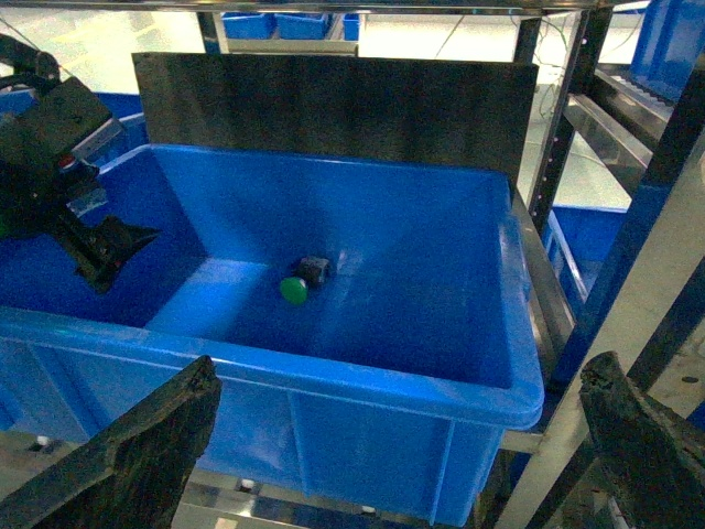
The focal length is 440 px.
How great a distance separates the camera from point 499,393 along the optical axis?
237 millimetres

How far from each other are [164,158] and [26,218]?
0.283 metres

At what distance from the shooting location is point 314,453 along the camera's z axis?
30.7cm

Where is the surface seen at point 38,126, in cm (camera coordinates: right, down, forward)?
(-20.9, -9.4, 28.7)

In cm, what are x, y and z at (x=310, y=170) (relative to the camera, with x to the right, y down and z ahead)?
(-6.0, -12.3, 54.2)

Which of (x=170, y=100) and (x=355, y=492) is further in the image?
(x=170, y=100)

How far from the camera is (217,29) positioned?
88.9 centimetres

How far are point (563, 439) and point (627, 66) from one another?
0.800 metres

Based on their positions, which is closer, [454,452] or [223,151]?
[454,452]

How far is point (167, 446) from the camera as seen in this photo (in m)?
0.076

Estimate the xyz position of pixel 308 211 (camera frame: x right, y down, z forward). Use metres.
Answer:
(-0.065, -0.077, 0.575)

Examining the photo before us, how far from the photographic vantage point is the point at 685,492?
0.226 feet

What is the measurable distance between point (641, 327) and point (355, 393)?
0.211 m

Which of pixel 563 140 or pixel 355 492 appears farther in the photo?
pixel 563 140

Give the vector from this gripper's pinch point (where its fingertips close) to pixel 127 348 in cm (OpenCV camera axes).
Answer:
(-15.2, 2.6, 16.9)

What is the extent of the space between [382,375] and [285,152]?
389mm

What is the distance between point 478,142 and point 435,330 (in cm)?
22.3

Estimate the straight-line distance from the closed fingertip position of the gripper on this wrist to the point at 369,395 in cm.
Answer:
14.8

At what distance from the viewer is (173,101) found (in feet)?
1.834

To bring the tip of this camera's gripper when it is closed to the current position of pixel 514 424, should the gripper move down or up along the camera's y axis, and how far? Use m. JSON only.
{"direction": "down", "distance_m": 0.059}

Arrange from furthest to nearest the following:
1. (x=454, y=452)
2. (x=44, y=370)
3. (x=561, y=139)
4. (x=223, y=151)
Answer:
(x=561, y=139), (x=223, y=151), (x=44, y=370), (x=454, y=452)

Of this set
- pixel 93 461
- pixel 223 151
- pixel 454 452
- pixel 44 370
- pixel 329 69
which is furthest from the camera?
pixel 223 151

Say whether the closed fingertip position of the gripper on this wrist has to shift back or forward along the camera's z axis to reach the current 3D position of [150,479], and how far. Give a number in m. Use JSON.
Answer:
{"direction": "back", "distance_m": 0.029}

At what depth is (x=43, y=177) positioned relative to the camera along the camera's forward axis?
305 mm

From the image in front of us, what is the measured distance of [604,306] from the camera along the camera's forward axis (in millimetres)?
310

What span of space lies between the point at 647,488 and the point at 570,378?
326mm

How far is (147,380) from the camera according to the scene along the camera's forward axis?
304 mm
